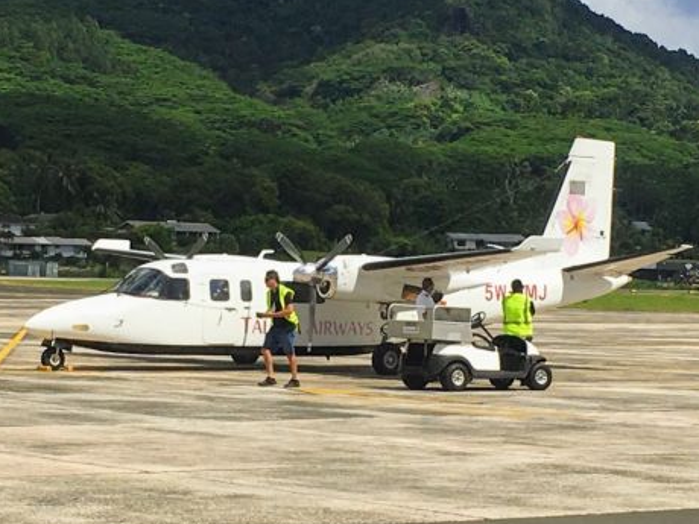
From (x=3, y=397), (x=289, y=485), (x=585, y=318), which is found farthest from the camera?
(x=585, y=318)

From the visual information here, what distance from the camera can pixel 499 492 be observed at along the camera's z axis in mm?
14000

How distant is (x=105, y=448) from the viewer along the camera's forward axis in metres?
16.6

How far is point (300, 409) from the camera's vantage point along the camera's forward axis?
22141 mm

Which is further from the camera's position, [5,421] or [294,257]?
[294,257]

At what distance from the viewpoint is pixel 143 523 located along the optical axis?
1181 centimetres

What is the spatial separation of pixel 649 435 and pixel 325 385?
362 inches

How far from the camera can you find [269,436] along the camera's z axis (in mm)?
18312

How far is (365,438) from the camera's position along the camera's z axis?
18422 mm

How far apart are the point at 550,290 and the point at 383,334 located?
5.50 m

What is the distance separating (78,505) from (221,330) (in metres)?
17.9

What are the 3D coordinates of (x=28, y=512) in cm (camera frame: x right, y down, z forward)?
(-250, 195, 1216)

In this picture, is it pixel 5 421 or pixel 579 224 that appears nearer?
pixel 5 421

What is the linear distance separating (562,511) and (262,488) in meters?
2.71

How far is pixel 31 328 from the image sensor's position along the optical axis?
28291mm

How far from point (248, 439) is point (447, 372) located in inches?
348

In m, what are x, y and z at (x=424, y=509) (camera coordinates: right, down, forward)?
(0.62, 2.04, 12.90)

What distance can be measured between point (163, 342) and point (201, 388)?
379 cm

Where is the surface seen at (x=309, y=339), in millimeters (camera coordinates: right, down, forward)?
(-822, 1582, 31934)

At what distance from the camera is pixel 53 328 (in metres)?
28.3

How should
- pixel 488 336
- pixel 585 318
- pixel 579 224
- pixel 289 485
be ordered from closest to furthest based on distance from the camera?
pixel 289 485
pixel 488 336
pixel 579 224
pixel 585 318

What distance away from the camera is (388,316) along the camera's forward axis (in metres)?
32.7
